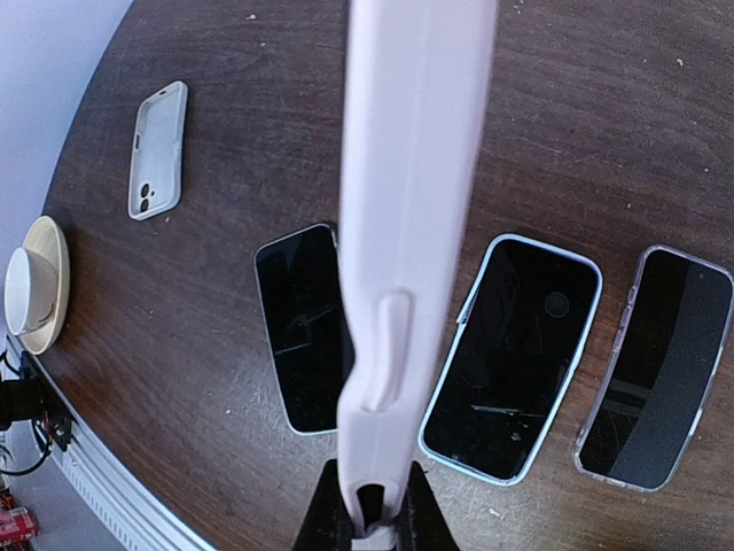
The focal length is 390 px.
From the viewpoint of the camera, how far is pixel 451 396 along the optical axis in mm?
232

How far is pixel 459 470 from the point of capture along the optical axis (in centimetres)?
22.2

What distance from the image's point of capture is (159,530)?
32.0 centimetres

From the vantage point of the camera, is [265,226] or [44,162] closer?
[265,226]

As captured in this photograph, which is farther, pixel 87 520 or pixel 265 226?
pixel 87 520

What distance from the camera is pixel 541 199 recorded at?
0.769ft

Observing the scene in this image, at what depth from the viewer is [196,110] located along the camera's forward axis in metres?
0.354

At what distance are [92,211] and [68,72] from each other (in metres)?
0.326

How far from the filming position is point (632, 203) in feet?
0.697

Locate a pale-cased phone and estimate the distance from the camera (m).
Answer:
[512,356], 0.222 m

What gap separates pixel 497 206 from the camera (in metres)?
0.244

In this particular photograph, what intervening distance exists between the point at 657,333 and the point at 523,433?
0.104 metres

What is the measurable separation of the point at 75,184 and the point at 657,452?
704 millimetres

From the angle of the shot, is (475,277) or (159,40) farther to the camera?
(159,40)

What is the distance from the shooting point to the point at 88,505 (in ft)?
1.216

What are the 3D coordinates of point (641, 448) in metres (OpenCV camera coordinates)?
(0.169, 0.110, 0.187)

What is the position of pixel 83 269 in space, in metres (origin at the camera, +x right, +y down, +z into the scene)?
(-0.370, -0.005, 0.403)
